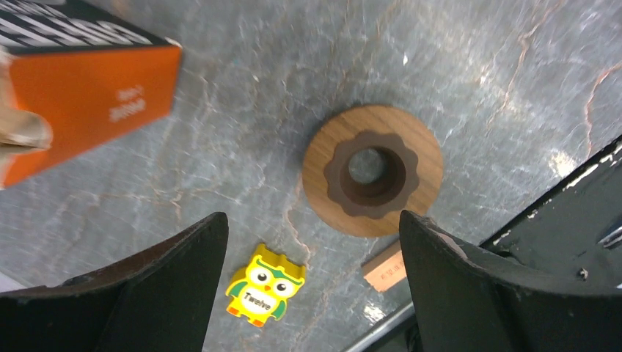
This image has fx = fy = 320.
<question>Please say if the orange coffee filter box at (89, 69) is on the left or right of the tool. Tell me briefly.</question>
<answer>Left!</answer>
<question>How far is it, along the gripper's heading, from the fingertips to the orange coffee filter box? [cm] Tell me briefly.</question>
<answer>Roughly 4.2 centimeters.</answer>
